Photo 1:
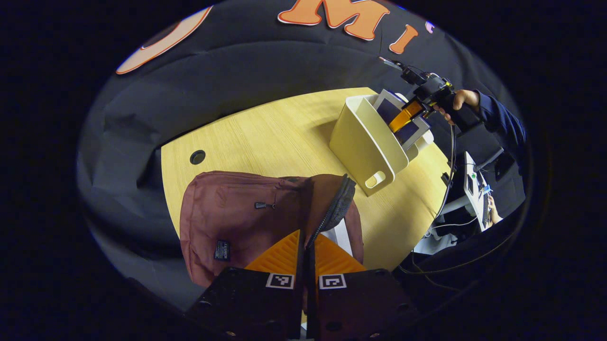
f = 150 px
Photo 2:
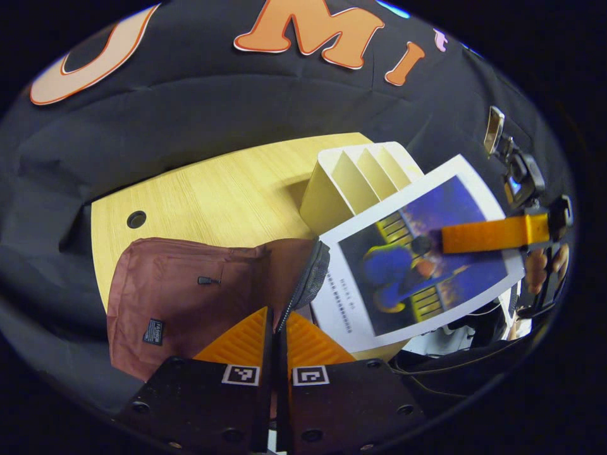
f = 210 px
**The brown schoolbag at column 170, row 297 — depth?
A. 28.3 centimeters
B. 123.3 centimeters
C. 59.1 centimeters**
A

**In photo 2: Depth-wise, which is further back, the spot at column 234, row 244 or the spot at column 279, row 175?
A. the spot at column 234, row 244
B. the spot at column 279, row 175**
B

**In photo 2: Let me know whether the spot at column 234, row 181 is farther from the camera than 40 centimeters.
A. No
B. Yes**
B

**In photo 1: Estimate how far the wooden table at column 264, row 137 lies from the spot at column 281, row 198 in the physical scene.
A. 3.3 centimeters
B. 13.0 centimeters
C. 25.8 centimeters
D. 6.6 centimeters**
C

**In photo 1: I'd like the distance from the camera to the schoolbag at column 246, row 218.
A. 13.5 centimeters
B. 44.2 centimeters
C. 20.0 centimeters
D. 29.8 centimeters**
D

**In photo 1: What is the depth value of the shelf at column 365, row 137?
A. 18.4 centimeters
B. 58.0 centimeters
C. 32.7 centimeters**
C

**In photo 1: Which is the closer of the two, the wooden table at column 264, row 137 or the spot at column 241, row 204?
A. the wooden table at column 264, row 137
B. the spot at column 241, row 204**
B

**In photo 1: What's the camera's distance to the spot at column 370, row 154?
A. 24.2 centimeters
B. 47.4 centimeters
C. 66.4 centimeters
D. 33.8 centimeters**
D

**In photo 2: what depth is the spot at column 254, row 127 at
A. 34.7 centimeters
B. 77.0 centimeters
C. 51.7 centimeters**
C

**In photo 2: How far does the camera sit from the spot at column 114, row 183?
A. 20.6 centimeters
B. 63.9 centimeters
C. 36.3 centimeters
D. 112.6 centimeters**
C

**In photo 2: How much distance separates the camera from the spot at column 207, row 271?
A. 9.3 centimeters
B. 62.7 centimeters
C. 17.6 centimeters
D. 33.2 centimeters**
D

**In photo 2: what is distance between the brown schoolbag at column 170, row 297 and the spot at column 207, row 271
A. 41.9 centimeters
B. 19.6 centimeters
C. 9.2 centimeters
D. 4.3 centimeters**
C

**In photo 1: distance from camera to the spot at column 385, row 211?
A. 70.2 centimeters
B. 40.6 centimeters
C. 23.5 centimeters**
B

